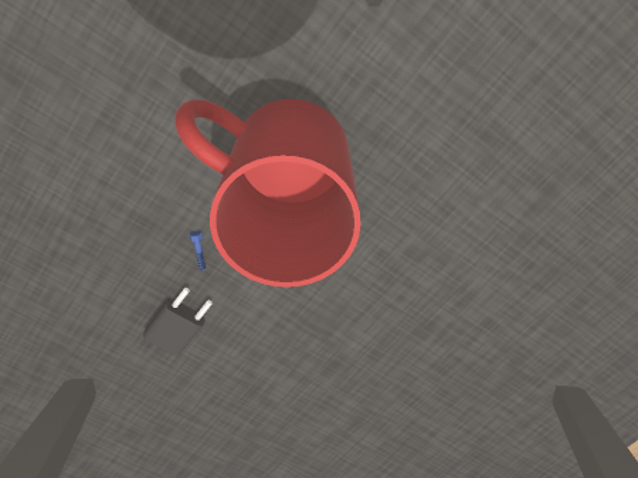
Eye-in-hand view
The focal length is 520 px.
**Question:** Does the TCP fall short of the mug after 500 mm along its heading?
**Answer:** No

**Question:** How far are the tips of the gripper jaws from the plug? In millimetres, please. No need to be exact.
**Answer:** 307 mm

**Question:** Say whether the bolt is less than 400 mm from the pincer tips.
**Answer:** Yes

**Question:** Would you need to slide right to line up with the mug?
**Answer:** No

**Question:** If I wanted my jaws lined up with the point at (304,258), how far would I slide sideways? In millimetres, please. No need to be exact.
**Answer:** Left 12 mm

